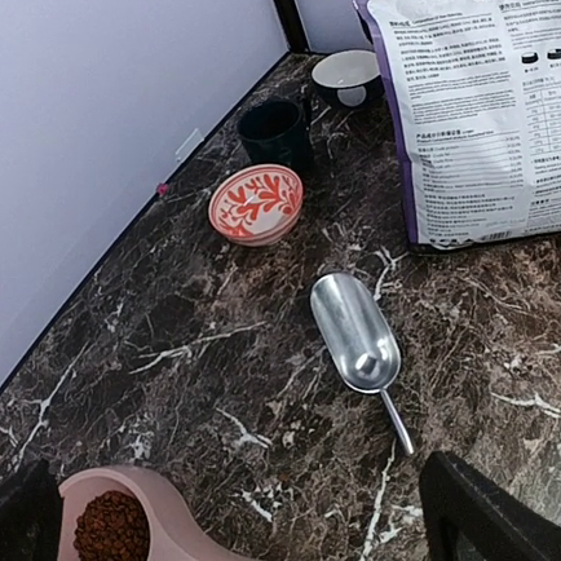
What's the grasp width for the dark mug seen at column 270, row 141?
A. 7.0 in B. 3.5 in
B
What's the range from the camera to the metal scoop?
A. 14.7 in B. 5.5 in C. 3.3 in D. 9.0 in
A
